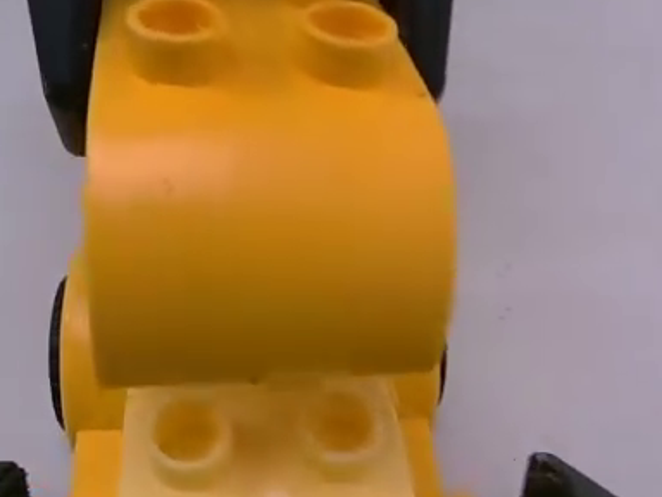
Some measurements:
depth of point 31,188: 15.6 cm.
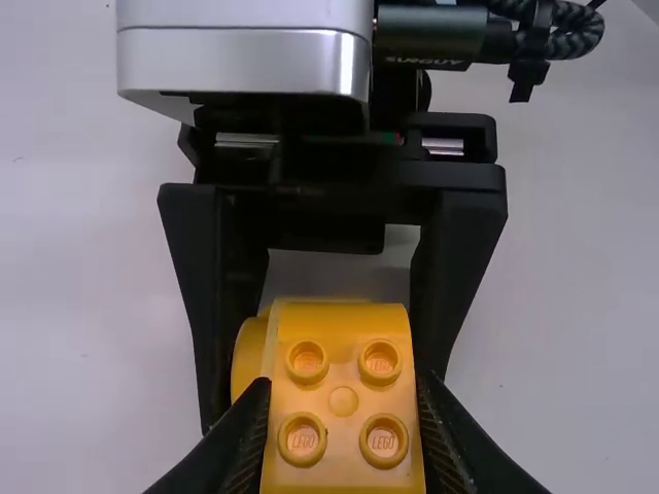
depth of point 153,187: 22.4 cm.
